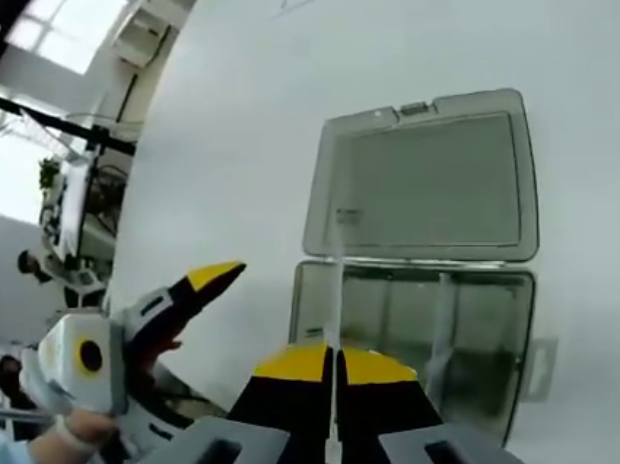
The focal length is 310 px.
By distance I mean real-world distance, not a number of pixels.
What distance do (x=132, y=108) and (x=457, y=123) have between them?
4.567 metres

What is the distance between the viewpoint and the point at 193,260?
39.8 centimetres

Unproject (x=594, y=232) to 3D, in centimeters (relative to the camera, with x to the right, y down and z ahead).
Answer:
(18.3, 0.5, 13.6)

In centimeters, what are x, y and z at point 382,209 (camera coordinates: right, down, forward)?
(5.1, -1.6, 21.1)

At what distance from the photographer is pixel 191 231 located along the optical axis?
1.356 feet

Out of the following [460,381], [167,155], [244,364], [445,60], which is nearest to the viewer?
[460,381]

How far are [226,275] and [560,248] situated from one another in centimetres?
24.7

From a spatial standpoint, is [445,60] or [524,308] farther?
[445,60]

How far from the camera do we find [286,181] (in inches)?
12.28

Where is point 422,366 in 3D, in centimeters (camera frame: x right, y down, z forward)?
(7.9, 9.9, 19.8)

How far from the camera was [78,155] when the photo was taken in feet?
1.952

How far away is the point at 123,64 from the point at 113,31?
2.100 ft

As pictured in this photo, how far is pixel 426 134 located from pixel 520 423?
0.220 metres

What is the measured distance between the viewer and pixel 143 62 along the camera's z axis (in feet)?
11.781

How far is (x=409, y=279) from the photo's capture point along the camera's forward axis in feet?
0.709

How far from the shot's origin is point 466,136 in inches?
7.18

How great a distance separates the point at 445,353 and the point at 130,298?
0.577 metres

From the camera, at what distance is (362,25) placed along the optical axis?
0.946ft

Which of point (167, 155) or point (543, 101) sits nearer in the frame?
point (543, 101)

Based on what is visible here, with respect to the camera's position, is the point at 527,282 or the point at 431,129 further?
the point at 431,129

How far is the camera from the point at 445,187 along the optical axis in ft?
0.612

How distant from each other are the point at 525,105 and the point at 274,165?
0.251 m

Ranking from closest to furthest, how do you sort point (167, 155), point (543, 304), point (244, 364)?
1. point (543, 304)
2. point (244, 364)
3. point (167, 155)
